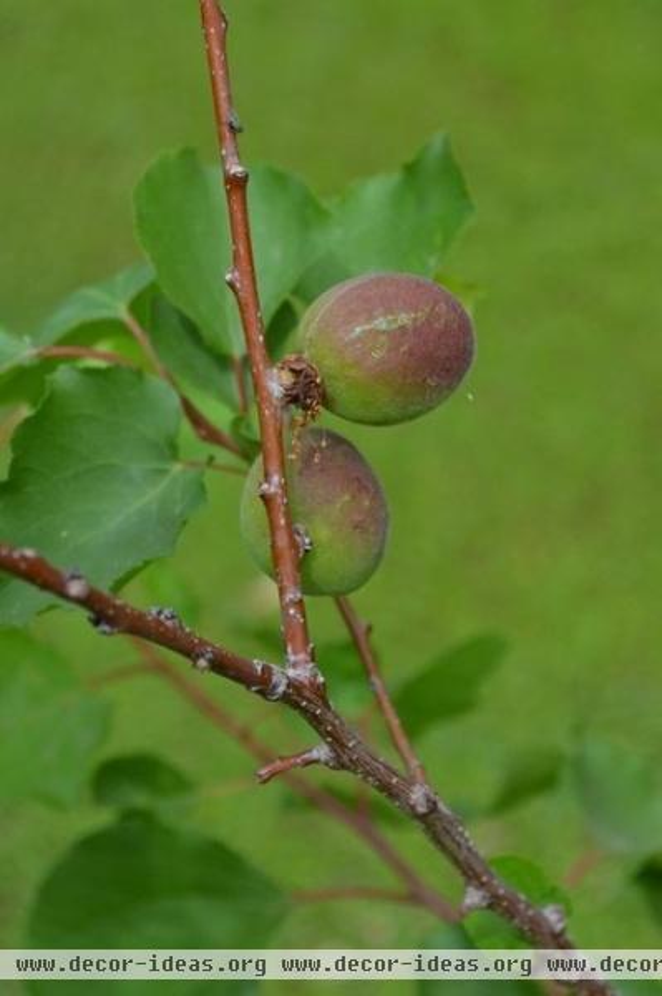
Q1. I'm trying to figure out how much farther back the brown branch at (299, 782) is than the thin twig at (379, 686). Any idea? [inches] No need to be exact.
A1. About 7 inches further away.

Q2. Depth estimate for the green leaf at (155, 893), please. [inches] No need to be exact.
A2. The green leaf at (155, 893) sits about 27 inches away.

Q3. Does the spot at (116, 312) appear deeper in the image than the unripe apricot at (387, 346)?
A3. yes

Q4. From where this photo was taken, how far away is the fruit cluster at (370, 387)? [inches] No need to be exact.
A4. 21 inches from the camera.

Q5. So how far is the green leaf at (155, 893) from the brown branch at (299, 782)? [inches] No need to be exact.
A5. They're about 3 inches apart.

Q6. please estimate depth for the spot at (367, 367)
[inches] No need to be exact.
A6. Somewhere near 20 inches.

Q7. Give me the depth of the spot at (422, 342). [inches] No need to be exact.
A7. Approximately 21 inches.

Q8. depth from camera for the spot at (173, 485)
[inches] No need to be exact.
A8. About 23 inches.

